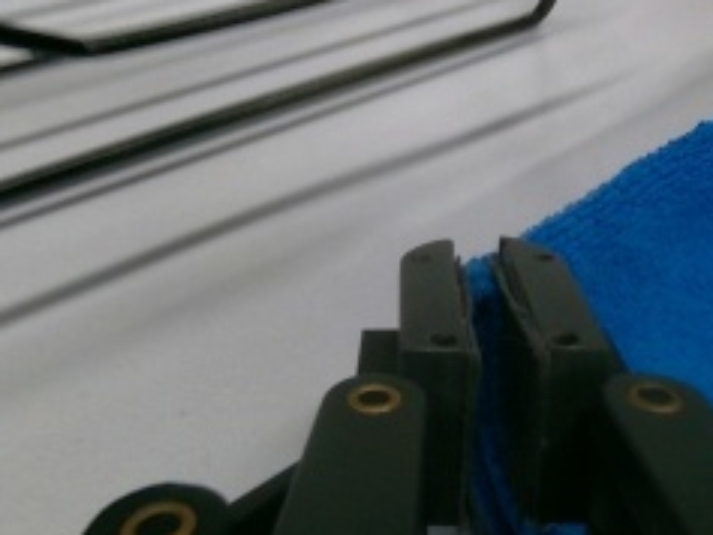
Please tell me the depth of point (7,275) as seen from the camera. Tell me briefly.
The camera is separated from point (7,275) by 131 millimetres.
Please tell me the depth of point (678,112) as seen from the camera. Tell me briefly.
The camera is separated from point (678,112) by 174 millimetres.
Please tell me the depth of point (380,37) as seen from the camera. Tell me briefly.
The camera is separated from point (380,37) by 173 millimetres.
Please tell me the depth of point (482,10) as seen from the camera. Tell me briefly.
The camera is separated from point (482,10) by 184 millimetres.
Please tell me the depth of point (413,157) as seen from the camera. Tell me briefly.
The camera is separated from point (413,157) by 156 millimetres.
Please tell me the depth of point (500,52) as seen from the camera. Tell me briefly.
The camera is separated from point (500,52) by 177 millimetres.
